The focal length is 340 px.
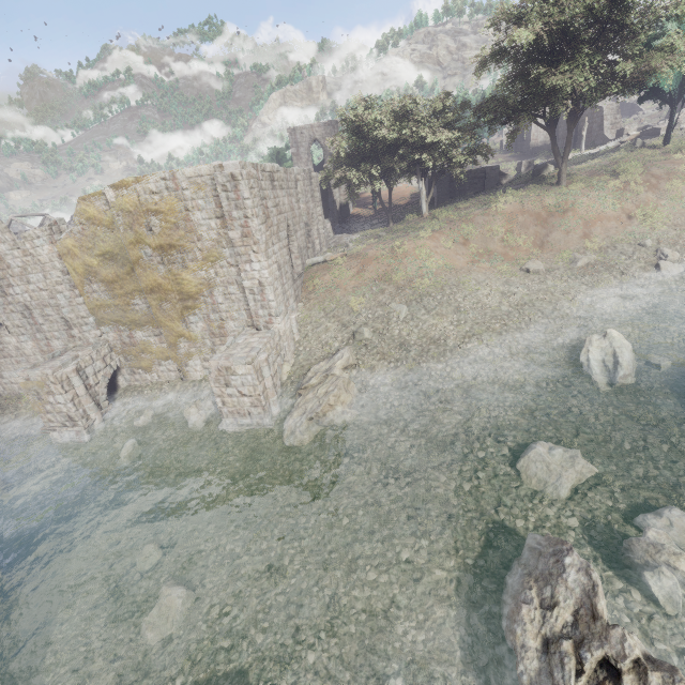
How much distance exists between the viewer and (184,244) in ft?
49.7

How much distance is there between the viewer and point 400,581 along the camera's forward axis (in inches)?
329

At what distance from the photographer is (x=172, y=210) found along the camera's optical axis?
14570 mm

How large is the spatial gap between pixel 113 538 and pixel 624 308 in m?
23.1

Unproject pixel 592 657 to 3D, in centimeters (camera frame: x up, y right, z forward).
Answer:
(-499, 396, 542)

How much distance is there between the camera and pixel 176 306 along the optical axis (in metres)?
16.2

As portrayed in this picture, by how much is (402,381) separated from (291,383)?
5.15 m

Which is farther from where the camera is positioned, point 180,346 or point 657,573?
point 180,346

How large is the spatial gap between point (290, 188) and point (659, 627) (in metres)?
22.6

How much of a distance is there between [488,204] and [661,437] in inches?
730

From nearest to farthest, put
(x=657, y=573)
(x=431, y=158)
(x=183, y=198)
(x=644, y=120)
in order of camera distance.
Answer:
1. (x=657, y=573)
2. (x=183, y=198)
3. (x=431, y=158)
4. (x=644, y=120)

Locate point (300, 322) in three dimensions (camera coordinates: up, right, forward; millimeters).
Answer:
(1108, -2367, 19172)

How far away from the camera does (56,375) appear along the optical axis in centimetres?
1496

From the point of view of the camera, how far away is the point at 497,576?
8.01 meters

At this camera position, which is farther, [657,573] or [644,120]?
[644,120]

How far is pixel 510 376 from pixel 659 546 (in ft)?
23.5

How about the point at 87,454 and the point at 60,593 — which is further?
the point at 87,454

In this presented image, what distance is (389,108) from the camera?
25297 mm

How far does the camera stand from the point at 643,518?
8180mm

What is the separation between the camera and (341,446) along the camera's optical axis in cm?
1244

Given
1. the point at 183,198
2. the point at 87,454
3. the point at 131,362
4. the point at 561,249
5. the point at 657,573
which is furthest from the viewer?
the point at 561,249

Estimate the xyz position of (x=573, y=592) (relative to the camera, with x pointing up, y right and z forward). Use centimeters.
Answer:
(-462, 426, 633)

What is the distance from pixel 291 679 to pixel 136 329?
15.8 metres
